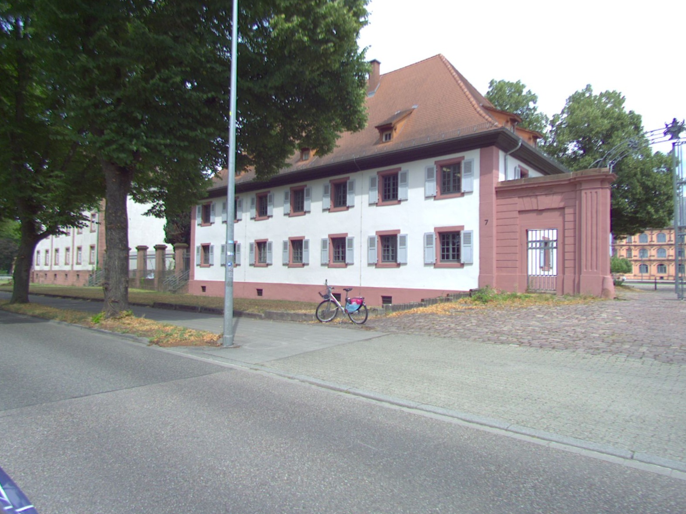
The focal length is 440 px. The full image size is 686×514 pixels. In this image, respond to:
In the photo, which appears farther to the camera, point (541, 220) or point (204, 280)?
point (204, 280)

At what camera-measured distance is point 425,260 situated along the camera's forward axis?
19694mm

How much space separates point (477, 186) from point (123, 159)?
43.5ft

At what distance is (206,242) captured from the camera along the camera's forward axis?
31410mm

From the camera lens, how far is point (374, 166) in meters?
21.7

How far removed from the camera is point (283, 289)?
25.7 metres

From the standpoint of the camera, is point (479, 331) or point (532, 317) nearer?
point (479, 331)

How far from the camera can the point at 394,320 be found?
1179 centimetres

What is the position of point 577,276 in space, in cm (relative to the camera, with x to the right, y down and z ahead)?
(842, 68, 1588)

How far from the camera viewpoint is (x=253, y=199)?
1101 inches

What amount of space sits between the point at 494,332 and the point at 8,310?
57.6 feet

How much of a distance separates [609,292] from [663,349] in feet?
27.1

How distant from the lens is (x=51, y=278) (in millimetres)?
53401

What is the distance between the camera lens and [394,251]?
22976mm

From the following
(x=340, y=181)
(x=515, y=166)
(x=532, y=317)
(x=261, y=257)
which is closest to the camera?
(x=532, y=317)

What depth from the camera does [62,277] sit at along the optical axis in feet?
167

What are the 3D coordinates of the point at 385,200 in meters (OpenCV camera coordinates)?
(2.08, -2.72, 21.52)

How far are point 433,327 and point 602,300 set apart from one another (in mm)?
7623

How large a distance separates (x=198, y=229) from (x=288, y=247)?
32.7ft

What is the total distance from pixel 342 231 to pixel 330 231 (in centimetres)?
89

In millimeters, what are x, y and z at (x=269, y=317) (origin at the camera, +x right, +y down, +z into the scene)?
(-2169, 1721, 12816)

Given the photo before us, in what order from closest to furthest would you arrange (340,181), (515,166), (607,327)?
(607,327)
(515,166)
(340,181)

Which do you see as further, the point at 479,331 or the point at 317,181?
the point at 317,181
